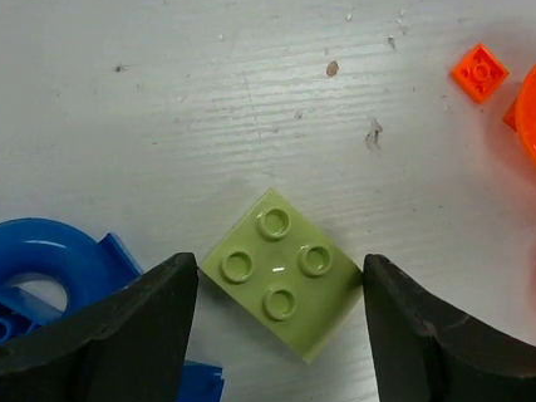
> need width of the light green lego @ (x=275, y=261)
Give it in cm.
I'd estimate 4.2 cm.
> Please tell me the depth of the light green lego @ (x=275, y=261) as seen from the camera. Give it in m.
About 0.143 m from the camera.
